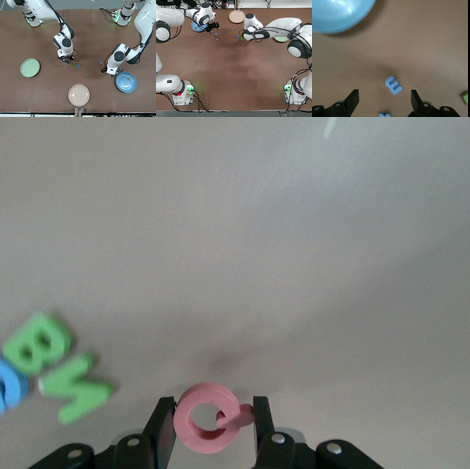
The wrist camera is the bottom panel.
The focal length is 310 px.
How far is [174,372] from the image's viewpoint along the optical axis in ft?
0.60

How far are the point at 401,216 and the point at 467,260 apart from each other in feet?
0.16

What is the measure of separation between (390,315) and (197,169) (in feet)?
0.46

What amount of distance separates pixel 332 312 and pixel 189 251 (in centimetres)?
9.0

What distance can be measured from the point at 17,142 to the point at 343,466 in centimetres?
21.6

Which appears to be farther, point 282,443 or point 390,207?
point 390,207

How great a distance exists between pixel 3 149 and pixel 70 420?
15.7 centimetres

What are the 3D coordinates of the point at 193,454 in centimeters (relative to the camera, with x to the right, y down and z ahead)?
(-2.5, 9.8, 18.8)

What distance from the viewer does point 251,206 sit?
7.01 inches

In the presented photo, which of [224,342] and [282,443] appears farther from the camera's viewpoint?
[224,342]

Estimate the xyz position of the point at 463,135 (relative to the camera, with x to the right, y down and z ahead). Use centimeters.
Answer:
(13.2, -9.1, 18.2)

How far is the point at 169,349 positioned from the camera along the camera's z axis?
0.598ft

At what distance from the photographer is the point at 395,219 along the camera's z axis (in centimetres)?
18.4

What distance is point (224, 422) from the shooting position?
0.479 feet

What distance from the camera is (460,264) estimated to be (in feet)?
0.62

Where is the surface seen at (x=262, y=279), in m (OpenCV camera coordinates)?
(0.016, -0.007, 0.182)

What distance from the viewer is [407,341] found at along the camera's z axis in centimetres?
19.0

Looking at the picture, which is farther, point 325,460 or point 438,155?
point 438,155

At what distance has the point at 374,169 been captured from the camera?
0.18 m

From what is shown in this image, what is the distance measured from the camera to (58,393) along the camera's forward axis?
172 mm

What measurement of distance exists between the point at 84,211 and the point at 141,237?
0.112 feet
